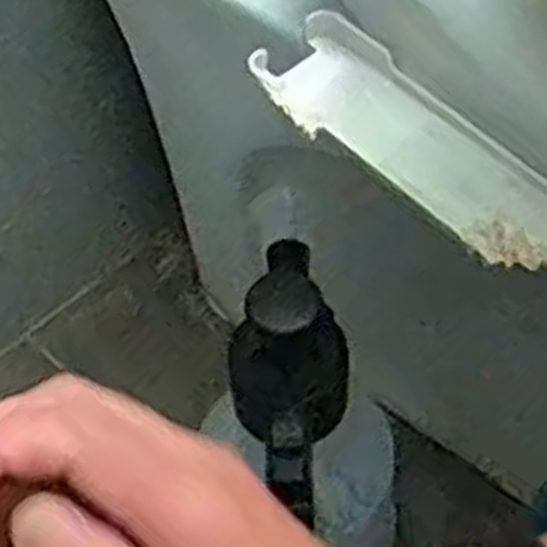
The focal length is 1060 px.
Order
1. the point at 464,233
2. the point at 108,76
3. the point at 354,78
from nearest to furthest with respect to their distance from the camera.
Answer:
the point at 464,233
the point at 354,78
the point at 108,76

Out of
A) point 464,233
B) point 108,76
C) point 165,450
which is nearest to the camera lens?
point 165,450

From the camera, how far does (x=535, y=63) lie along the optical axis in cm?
49.2

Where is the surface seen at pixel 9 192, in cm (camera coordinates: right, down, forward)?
(-20.8, -6.5, 84.2)

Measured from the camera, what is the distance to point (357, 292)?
0.658 meters

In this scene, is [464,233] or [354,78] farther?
[354,78]

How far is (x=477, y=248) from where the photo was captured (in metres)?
0.480

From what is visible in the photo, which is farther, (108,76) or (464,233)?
(108,76)

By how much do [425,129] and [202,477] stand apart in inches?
10.87

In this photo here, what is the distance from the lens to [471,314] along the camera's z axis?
1.981ft

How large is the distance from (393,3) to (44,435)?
1.038ft

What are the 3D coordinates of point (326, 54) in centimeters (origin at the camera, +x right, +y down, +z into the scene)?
(2.7, -11.3, 53.9)

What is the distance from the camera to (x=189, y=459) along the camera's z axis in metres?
0.291

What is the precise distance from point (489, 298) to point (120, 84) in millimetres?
372

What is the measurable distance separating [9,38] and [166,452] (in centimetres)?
55.2

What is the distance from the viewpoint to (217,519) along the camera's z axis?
283 mm

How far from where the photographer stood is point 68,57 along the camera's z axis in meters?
0.799

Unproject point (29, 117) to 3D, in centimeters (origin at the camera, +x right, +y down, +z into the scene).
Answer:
(-18.8, -12.1, 81.8)

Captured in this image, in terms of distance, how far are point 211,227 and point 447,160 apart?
1.272ft

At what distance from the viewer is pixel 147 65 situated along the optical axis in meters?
0.782

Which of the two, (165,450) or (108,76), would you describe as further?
(108,76)

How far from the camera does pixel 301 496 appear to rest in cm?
58.1

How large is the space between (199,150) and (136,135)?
7.1cm
